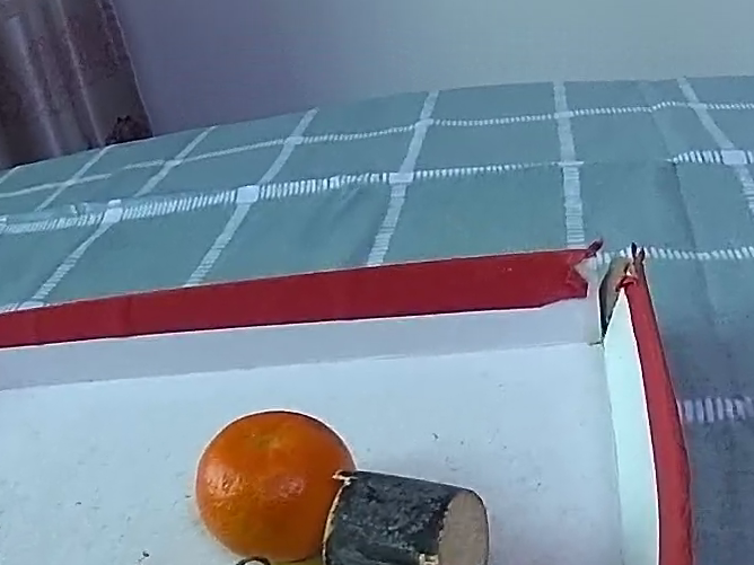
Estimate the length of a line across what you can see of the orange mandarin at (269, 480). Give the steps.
Real span ≈ 4.3 cm
Opposite edges: (243, 560), (293, 412)
Apparent span = sqrt((293 - 243)^2 + (560 - 412)^2) = 156 px
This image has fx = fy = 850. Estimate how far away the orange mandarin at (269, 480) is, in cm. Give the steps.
Depth = focal length * real span / apparent span = 850 * 4.3 / 156 = 23.4 cm
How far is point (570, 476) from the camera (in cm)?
23.6
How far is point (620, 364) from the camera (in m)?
0.256
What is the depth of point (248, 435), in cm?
23.2
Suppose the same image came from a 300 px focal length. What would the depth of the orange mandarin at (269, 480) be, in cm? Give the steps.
Depth = focal length * real span / apparent span = 300 * 4.3 / 156 = 8.3 cm
